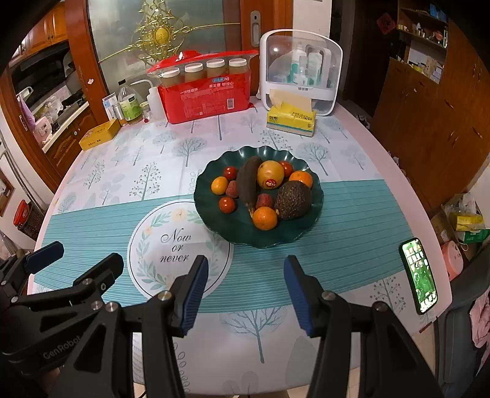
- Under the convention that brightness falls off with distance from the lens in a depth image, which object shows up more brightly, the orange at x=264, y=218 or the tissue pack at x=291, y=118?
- the orange
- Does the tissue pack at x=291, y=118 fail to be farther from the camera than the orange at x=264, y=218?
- no
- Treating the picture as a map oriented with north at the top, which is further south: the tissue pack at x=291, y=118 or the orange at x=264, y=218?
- the orange
